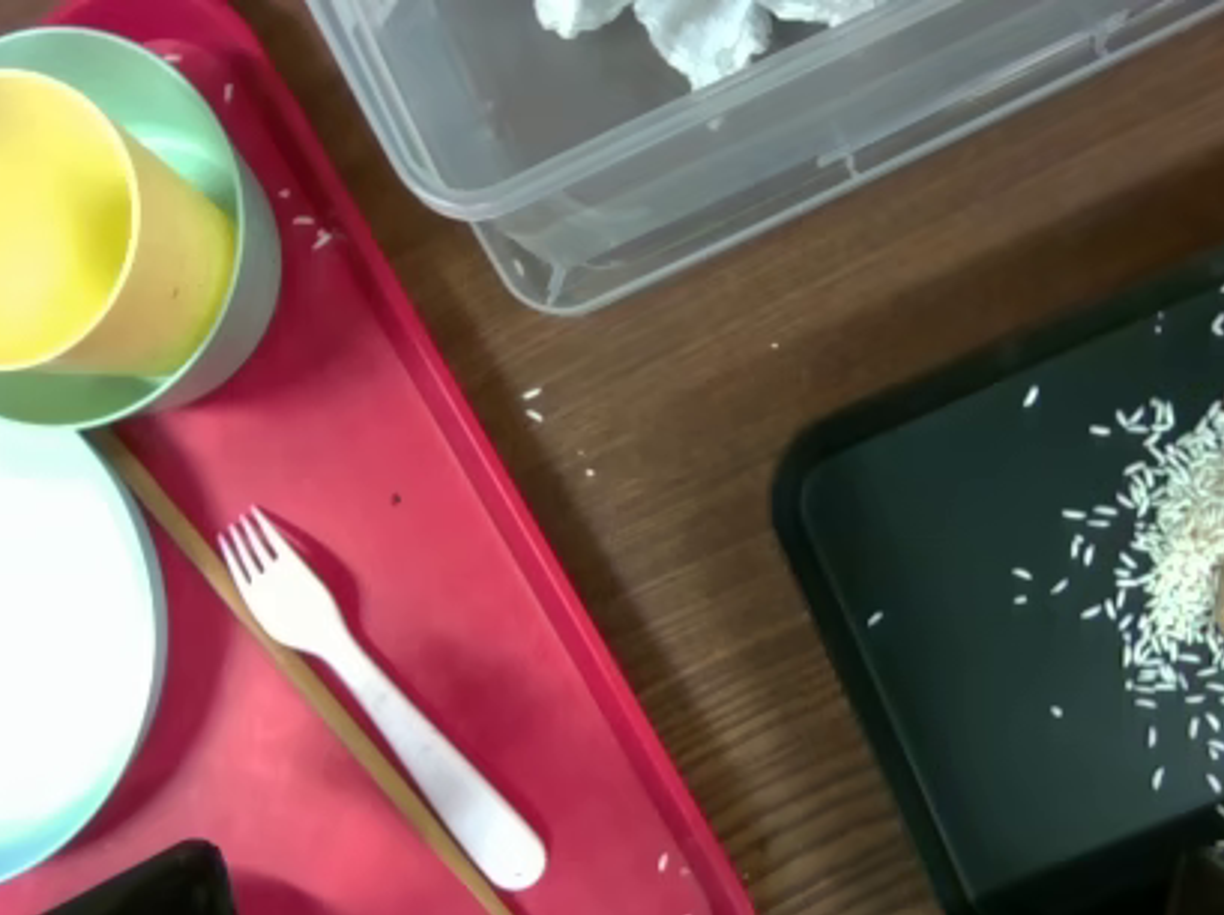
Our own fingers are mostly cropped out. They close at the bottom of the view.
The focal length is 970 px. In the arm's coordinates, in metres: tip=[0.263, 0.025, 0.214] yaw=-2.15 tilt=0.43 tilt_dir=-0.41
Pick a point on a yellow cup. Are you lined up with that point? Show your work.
Yellow cup: at (43, 243)
Going straight down, the gripper lands at: (752, 636)
Gap right in the image ~ -0.196 m
Gap up in the image ~ 0.113 m
Image right, in the arm's axes = (cos(yaw), sin(yaw)) = (cos(-2.15), sin(-2.15)) = (-0.547, -0.837)
Image up, in the arm's axes = (-sin(yaw), cos(yaw)) = (0.837, -0.547)
Move = gap right * image right + gap up * image up = -0.196 * (-0.547, -0.837) + 0.113 * (0.837, -0.547) = (0.202, 0.102) m
Goal = tip + move = (0.263, 0.025) + (0.202, 0.102) = (0.465, 0.127) m
Length of the move = sqrt(0.202**2 + 0.102**2) = 0.226 m
Lined up (within 0.02 m)? 0.226 >= 0.02, so no
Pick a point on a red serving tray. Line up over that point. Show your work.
Red serving tray: at (336, 438)
Going straight down, the gripper lands at: (752, 636)
Gap right in the image ~ -0.140 m
Gap up in the image ~ 0.065 m
Image right, in the arm's axes = (cos(yaw), sin(yaw)) = (cos(-2.15), sin(-2.15)) = (-0.547, -0.837)
Image up, in the arm's axes = (-sin(yaw), cos(yaw)) = (0.837, -0.547)
Move = gap right * image right + gap up * image up = -0.140 * (-0.547, -0.837) + 0.065 * (0.837, -0.547) = (0.131, 0.082) m
Goal = tip + move = (0.263, 0.025) + (0.131, 0.082) = (0.394, 0.107) m
Length of the move = sqrt(0.131**2 + 0.082**2) = 0.155 m
Already lined up (within 0.02 m)? 0.155 >= 0.02, so no
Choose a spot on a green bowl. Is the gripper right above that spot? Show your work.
Green bowl: at (97, 61)
Going straight down, the gripper lands at: (752, 636)
Gap right in the image ~ -0.192 m
Gap up in the image ~ 0.172 m
Image right, in the arm's axes = (cos(yaw), sin(yaw)) = (cos(-2.15), sin(-2.15)) = (-0.547, -0.837)
Image up, in the arm's axes = (-sin(yaw), cos(yaw)) = (0.837, -0.547)
Move = gap right * image right + gap up * image up = -0.192 * (-0.547, -0.837) + 0.172 * (0.837, -0.547) = (0.249, 0.067) m
Goal = tip + move = (0.263, 0.025) + (0.249, 0.067) = (0.512, 0.092) m
Length of the move = sqrt(0.249**2 + 0.067**2) = 0.258 m
Lined up (within 0.02 m)? 0.258 >= 0.02, so no
